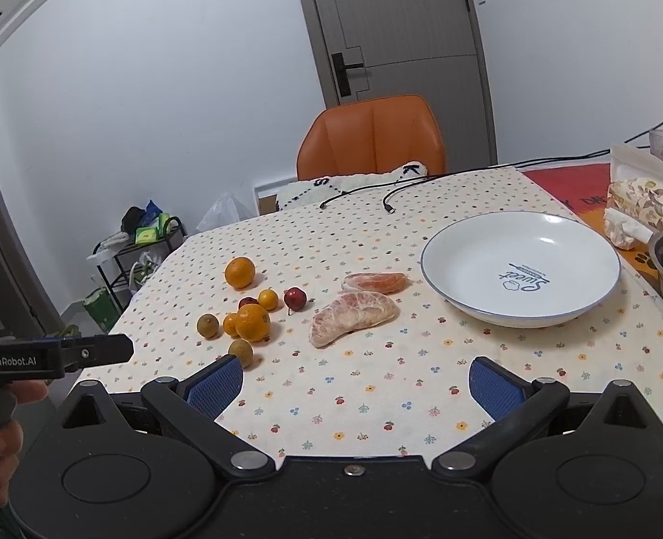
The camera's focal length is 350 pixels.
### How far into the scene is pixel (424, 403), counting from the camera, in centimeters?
24.8 centimeters

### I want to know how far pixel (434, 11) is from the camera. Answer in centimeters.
143.7 centimeters

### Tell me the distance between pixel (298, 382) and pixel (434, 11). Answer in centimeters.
191.9 centimeters

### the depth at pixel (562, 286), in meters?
0.304 meters

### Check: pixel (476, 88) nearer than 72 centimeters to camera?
no

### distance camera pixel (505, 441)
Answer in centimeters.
5.9 centimeters

